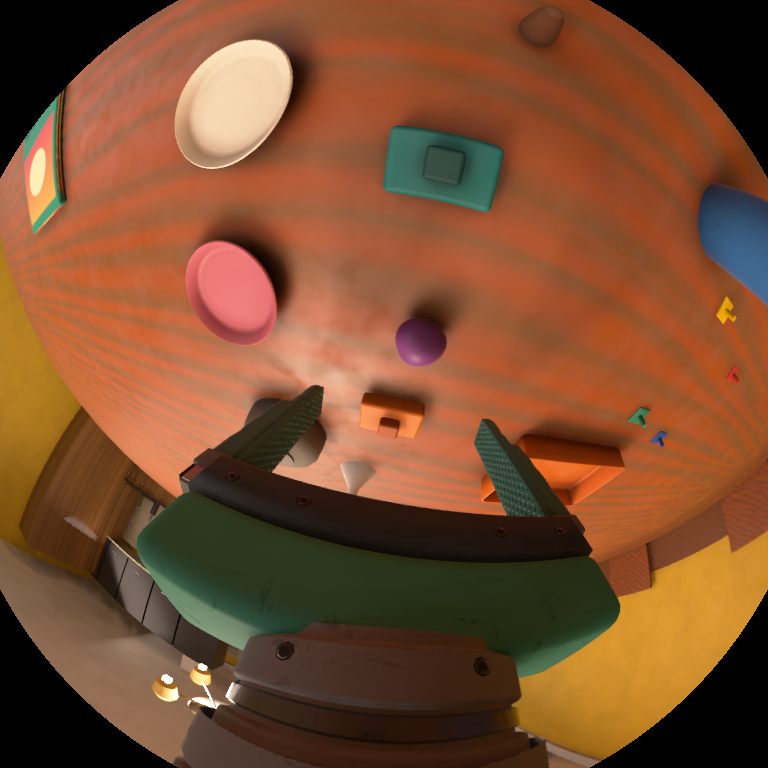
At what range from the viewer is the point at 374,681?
1.9 centimetres

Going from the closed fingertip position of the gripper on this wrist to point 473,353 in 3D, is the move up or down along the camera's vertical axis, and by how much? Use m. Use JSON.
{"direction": "up", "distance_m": 0.051}

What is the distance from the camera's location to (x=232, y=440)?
0.10 m

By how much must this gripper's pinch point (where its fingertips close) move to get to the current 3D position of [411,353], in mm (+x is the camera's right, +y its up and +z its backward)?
(5, 46, 31)

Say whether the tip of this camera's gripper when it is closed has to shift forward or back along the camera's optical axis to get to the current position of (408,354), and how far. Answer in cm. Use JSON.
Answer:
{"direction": "back", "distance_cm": 2.9}

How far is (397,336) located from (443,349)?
0.03 metres

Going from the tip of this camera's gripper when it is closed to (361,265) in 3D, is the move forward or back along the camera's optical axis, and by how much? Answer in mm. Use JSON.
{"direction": "back", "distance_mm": 37}

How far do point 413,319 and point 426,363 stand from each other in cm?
3.2

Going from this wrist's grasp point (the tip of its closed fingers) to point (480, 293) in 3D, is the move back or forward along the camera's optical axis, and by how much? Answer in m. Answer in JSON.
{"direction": "back", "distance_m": 0.038}

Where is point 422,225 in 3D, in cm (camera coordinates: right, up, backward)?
(2.4, 10.0, -14.3)

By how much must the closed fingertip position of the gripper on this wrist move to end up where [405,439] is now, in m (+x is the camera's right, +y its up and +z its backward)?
(0.012, -0.040, -0.099)

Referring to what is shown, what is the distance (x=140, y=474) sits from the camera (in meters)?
2.59

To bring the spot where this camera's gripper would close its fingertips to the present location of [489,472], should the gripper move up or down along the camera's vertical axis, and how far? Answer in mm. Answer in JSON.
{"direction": "down", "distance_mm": 33}

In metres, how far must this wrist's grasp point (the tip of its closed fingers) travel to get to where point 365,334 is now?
0.07

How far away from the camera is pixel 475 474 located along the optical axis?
343 millimetres

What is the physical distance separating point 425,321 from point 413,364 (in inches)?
1.24

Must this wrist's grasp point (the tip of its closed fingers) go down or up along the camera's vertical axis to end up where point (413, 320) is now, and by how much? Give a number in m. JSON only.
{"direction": "up", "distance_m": 0.070}

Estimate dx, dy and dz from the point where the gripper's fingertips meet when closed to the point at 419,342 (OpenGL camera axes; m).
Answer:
(0.010, 0.054, 0.034)

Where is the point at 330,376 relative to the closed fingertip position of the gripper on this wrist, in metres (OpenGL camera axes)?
(-0.066, 0.033, -0.045)

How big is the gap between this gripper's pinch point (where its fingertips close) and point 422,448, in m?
0.12
